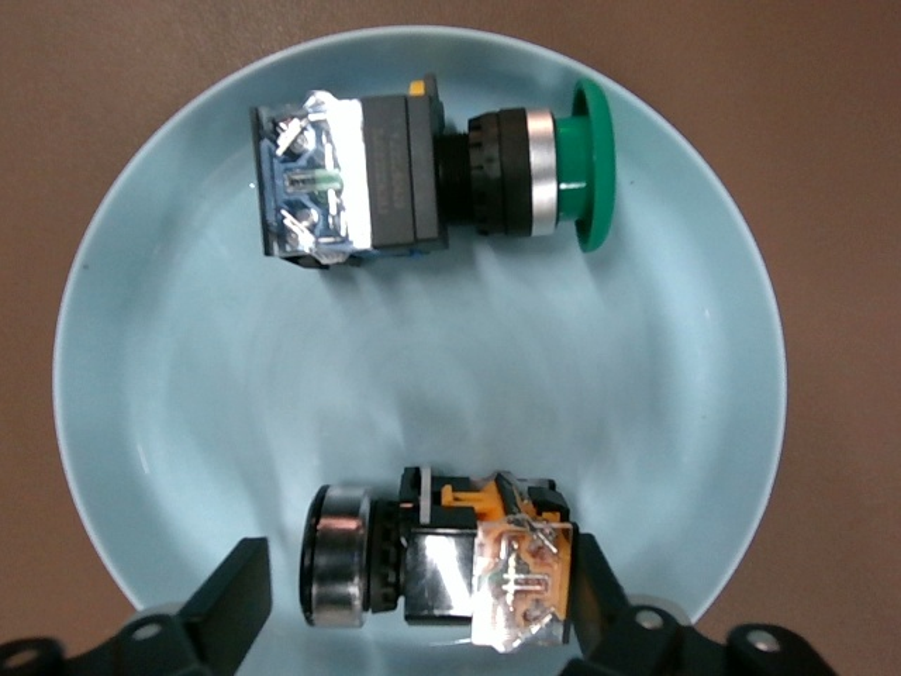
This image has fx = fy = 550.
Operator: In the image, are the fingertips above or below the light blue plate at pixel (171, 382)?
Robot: below
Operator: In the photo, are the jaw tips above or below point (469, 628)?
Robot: above
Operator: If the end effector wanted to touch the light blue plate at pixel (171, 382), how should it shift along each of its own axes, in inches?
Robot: left by 3 inches / up by 2 inches / back by 0 inches
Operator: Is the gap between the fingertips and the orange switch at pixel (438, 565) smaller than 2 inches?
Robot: yes
